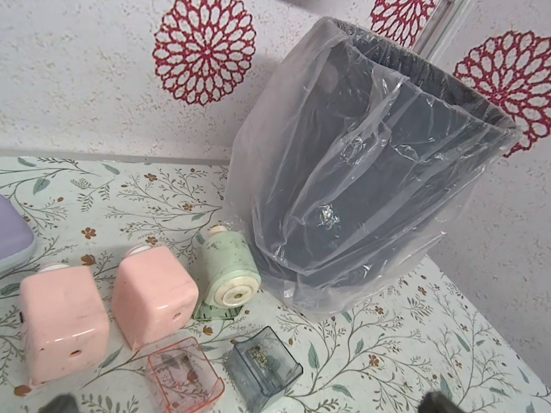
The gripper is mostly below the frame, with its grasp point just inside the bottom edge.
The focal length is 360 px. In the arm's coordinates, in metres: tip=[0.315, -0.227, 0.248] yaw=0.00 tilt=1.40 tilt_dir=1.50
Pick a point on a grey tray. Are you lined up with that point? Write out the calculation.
Grey tray: pixel (264, 369)
Where the gripper would land if lowered straight down: below the image
Error right in the image ~ 0.095 m
Error up in the image ~ 0.156 m
Image right, in the arm's axes = (cos(yaw), sin(yaw)) = (cos(0.00), sin(0.00)) = (1.000, 0.000)
Image up, in the arm's axes = (-sin(yaw), cos(yaw)) = (0.000, 1.000)
Move = error right * image right + error up * image up = 0.095 * (1.000, 0.000) + 0.156 * (0.000, 1.000) = (0.095, 0.156) m
Goal = tip + move = (0.315, -0.227) + (0.095, 0.156) = (0.410, -0.071) m
Length of the move = sqrt(0.095**2 + 0.156**2) = 0.183 m
Lined up (within 0.02 m)? 0.183 >= 0.02, so no
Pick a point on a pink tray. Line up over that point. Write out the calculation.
Pink tray: pixel (184, 380)
Where the gripper would land if lowered straight down: below the image
Error right in the image ~ 0.017 m
Error up in the image ~ 0.134 m
Image right, in the arm's axes = (cos(yaw), sin(yaw)) = (cos(0.00), sin(0.00)) = (1.000, 0.000)
Image up, in the arm's axes = (-sin(yaw), cos(yaw)) = (0.000, 1.000)
Move = error right * image right + error up * image up = 0.017 * (1.000, 0.000) + 0.134 * (0.000, 1.000) = (0.017, 0.134) m
Goal = tip + move = (0.315, -0.227) + (0.017, 0.134) = (0.332, -0.093) m
Length of the move = sqrt(0.017**2 + 0.134**2) = 0.135 m
Lined up already (within 0.02 m)? 0.135 >= 0.02, so no
